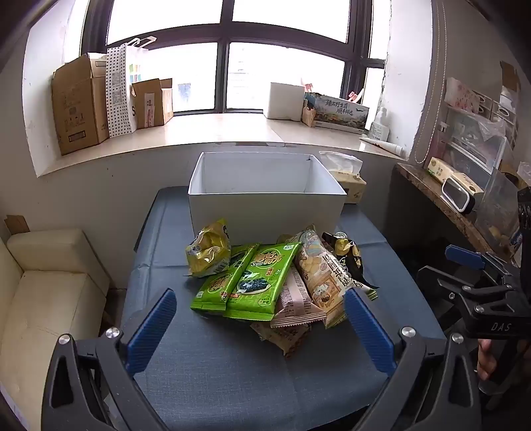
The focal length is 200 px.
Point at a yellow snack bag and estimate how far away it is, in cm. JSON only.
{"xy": [209, 250], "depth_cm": 30.9}
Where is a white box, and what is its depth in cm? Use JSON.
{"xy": [266, 195], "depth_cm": 33.7}
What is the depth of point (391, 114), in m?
0.677
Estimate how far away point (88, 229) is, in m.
0.576
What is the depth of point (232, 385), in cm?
20.9
